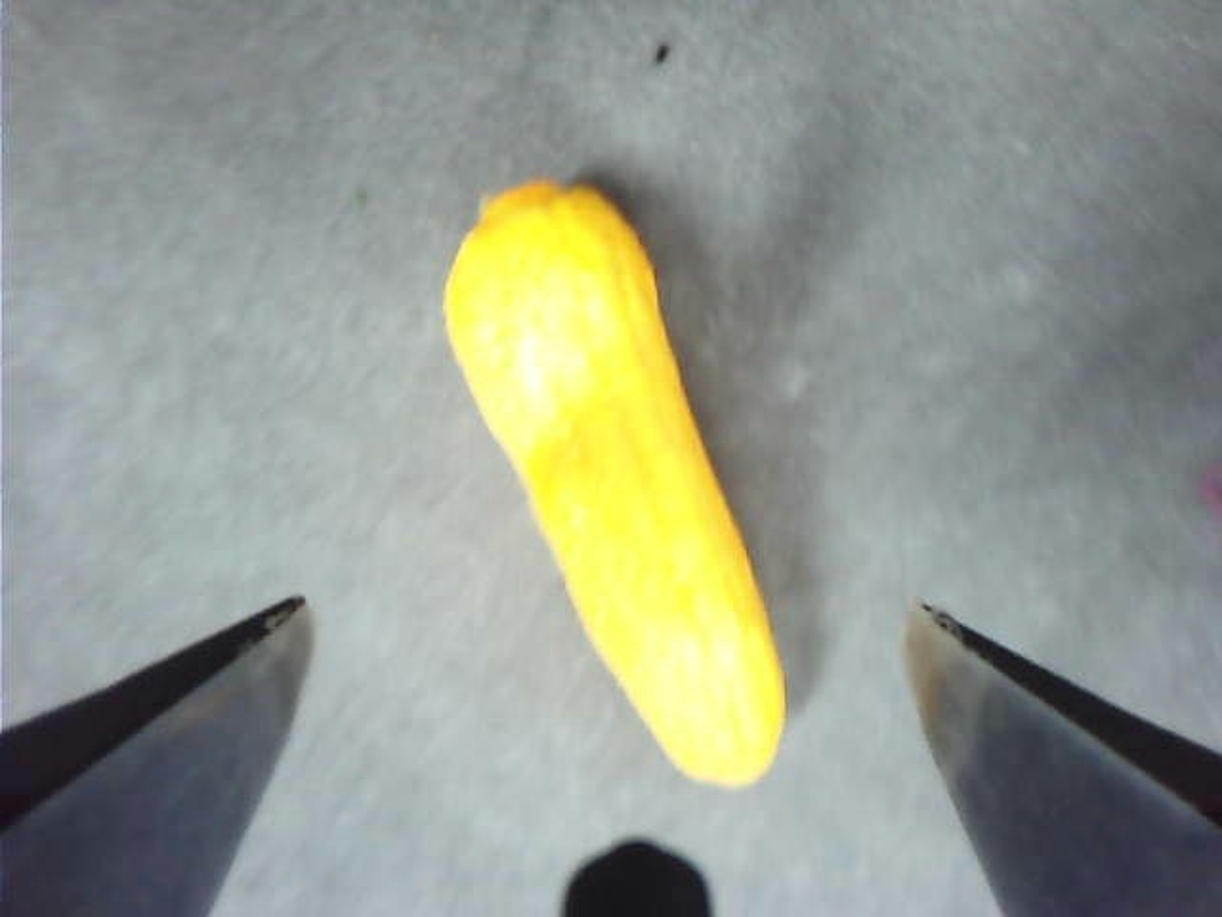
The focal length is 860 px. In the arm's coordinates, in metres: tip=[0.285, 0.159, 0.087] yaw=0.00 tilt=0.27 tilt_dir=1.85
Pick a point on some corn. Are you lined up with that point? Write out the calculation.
Corn: at (611, 497)
Going straight down, the gripper lands at: (639, 561)
Error right in the image ~ -0.006 m
Error up in the image ~ 0.013 m
Image right, in the arm's axes = (cos(yaw), sin(yaw)) = (cos(0.00), sin(0.00)) = (1.000, 0.000)
Image up, in the arm's axes = (-sin(yaw), cos(yaw)) = (0.000, 1.000)
Move = error right * image right + error up * image up = -0.006 * (1.000, 0.000) + 0.013 * (0.000, 1.000) = (-0.006, 0.013) m
New position = tip + move = (0.285, 0.159) + (-0.006, 0.013) = (0.279, 0.172) m
Length of the move = sqrt((-0.006)**2 + 0.013**2) = 0.014 m
Lined up (within 0.02 m)? 0.014 < 0.02, so yes
